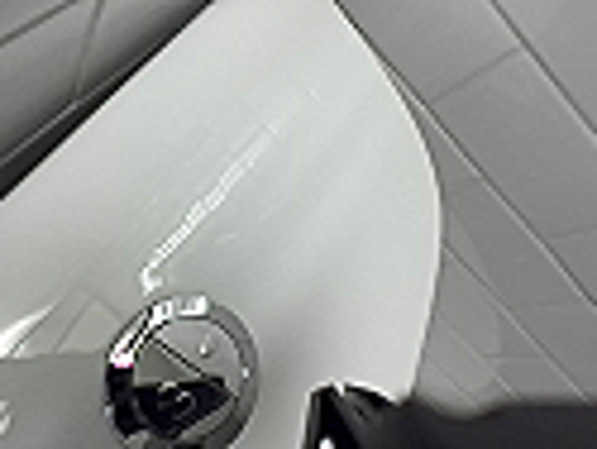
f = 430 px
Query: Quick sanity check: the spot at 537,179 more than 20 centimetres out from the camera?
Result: yep
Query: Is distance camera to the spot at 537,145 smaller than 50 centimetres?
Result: yep
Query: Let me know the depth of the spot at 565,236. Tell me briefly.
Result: From the lens, the spot at 565,236 is about 37.2 centimetres away.
